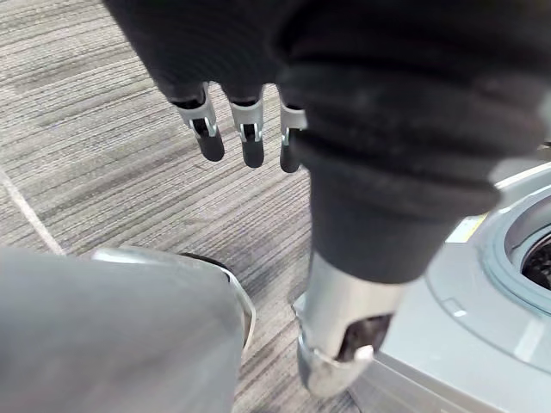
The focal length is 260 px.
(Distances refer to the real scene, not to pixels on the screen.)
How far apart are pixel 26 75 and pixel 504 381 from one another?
69.3 centimetres

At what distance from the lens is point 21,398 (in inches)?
4.31

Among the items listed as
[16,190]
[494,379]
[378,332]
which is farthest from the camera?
[16,190]

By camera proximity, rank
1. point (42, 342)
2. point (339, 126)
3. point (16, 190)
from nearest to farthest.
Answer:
point (339, 126), point (42, 342), point (16, 190)

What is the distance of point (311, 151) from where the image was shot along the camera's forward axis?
0.060m

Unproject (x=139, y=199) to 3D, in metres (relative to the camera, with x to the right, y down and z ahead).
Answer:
(-0.239, -0.023, 0.436)

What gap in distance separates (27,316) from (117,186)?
0.339 m

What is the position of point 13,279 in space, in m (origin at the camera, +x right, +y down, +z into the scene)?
(-0.143, 0.035, 0.137)

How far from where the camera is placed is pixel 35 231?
0.378 meters

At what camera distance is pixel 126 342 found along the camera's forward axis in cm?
15.7

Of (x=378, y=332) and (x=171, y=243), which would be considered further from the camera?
(x=171, y=243)

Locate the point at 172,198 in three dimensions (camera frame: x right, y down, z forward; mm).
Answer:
(-193, -26, 457)

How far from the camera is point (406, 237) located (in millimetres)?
57

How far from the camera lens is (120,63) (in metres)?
0.437

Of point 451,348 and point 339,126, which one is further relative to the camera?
point 451,348

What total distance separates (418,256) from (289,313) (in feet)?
1.691

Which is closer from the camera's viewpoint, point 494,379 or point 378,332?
point 378,332

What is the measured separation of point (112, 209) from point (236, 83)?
44.0cm

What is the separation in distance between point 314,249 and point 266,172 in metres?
0.473

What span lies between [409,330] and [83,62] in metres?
0.618

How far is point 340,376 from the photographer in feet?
0.332

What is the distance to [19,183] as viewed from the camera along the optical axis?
37.4 centimetres

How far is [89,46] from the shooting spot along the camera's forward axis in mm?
422
